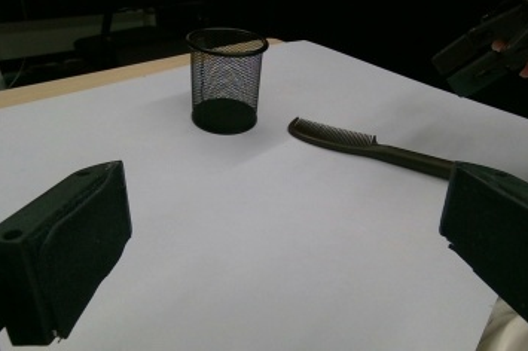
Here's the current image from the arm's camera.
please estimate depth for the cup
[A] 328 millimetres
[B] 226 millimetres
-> [A]
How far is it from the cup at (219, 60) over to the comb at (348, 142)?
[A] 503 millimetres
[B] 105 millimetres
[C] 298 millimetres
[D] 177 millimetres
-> [D]
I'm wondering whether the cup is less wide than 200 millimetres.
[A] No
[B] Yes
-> [B]
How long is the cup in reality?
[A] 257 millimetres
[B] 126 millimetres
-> [B]
